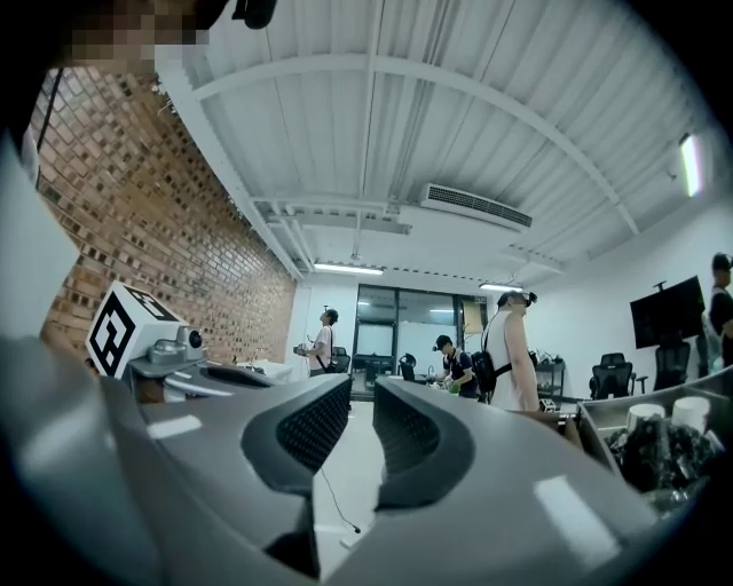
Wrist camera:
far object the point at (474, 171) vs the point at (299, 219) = The point at (299, 219).
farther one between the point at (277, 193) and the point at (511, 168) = The point at (277, 193).
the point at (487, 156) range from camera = 4.6 ft.
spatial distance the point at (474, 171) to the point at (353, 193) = 4.8 ft.
